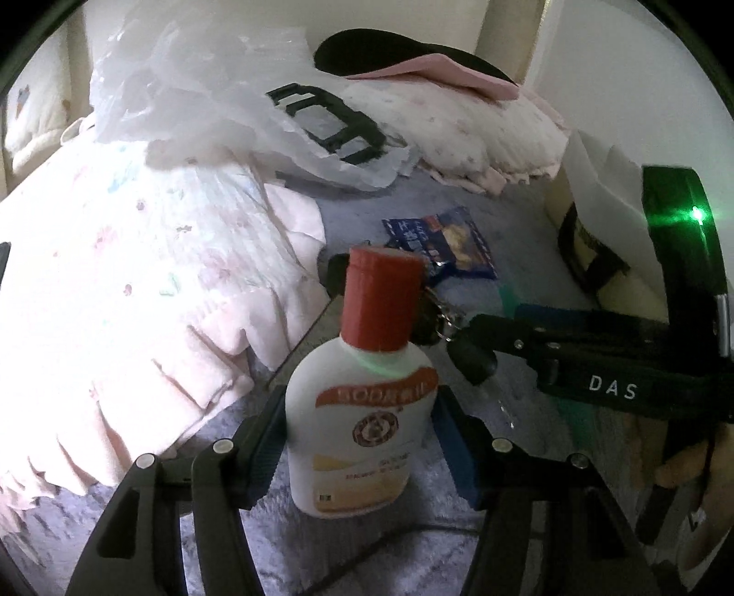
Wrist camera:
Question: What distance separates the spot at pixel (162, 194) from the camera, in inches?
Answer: 5.3

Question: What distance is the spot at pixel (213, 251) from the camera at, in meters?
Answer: 0.140

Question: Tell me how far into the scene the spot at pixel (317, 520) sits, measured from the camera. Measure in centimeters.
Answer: 11.8

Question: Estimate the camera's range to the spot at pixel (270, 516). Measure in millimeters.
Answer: 114

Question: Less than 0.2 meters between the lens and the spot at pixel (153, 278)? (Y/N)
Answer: Y

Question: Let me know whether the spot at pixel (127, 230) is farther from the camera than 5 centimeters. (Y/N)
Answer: Y

